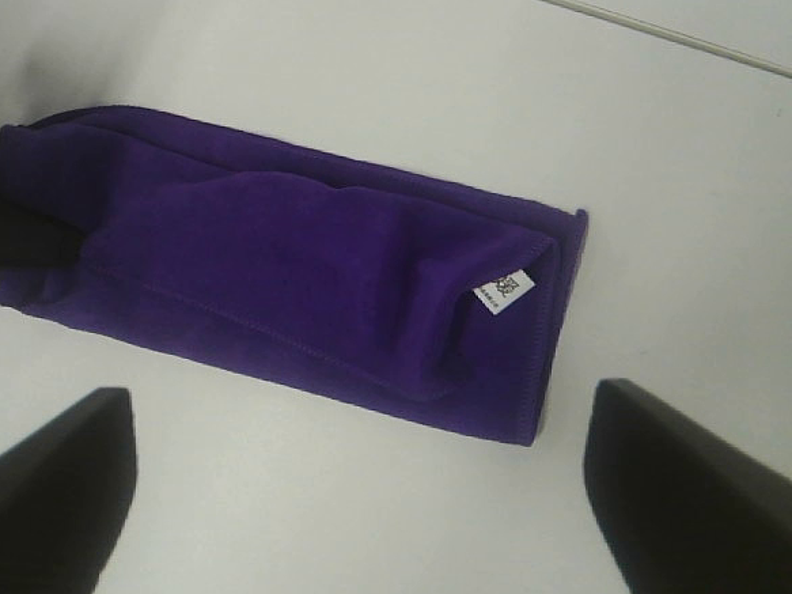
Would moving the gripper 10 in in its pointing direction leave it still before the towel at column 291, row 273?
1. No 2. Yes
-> 1
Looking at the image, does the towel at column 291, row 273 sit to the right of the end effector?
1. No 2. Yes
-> 1
